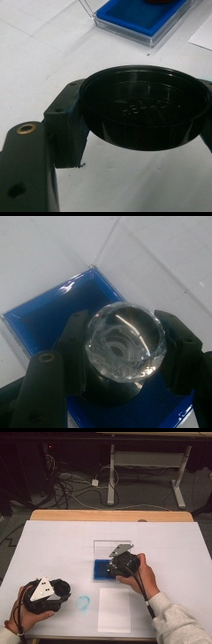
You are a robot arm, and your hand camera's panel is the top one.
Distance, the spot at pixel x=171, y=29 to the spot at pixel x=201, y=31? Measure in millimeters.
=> about 32 mm
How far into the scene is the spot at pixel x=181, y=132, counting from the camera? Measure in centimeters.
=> about 7 cm
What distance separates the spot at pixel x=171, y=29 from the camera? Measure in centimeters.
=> about 21 cm
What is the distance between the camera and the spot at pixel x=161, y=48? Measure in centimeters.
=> about 20 cm
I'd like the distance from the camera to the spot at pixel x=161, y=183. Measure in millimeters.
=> about 130 mm
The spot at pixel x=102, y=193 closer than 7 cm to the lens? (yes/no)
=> no
